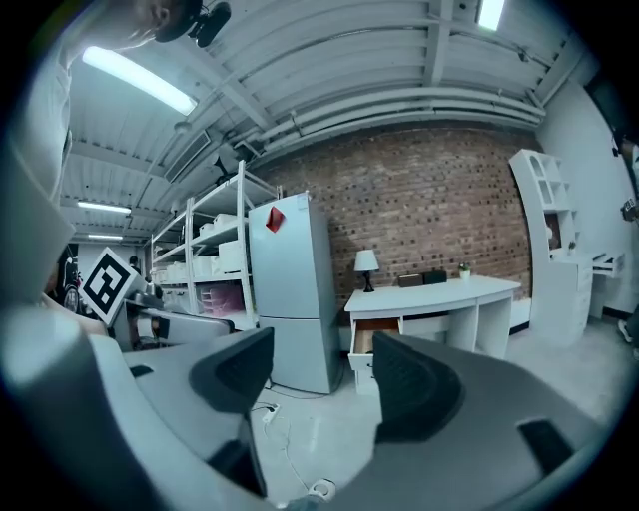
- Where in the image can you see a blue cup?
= not visible
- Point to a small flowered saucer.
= can't see any small flowered saucer
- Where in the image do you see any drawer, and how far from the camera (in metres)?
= (364, 339), 0.90 metres
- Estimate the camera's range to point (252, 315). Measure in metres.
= 1.03
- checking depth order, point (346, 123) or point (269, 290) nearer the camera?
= point (269, 290)
